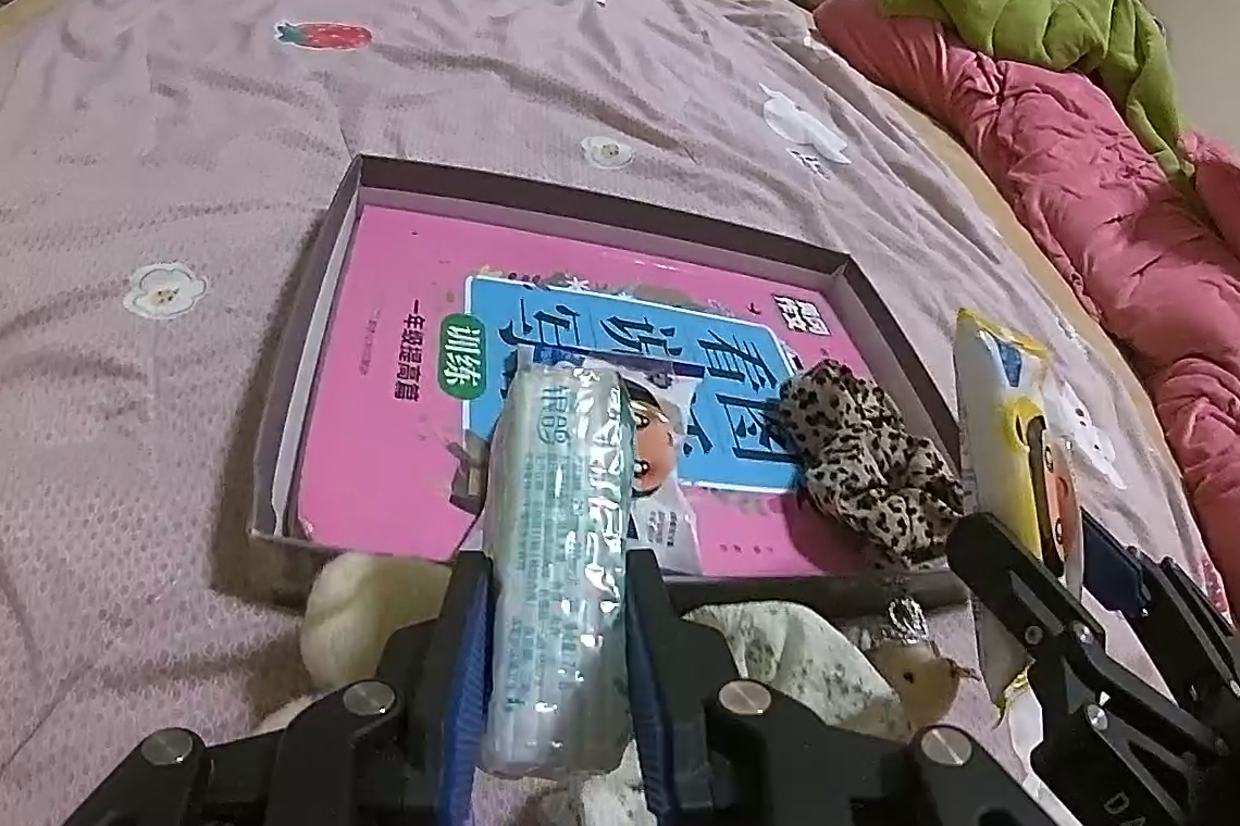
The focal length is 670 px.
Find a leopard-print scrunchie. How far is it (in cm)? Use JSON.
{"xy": [866, 460], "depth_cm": 25.4}
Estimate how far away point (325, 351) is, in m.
0.254
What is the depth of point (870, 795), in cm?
6.2
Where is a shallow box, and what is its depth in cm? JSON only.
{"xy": [306, 335], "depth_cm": 23.9}
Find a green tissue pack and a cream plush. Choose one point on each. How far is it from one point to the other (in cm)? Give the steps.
Green tissue pack: at (561, 574), depth ≈ 10.7 cm
Cream plush: at (349, 617), depth ≈ 14.8 cm
Difference in the image plane ≈ 5.6 cm
Depth difference = 14.8 − 10.7 = 4.1 cm
Straight-line distance = √(difference in the image plane² + depth difference²) = √(5.6² + 4.1²) = 6.9 cm
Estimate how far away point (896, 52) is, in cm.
87.2
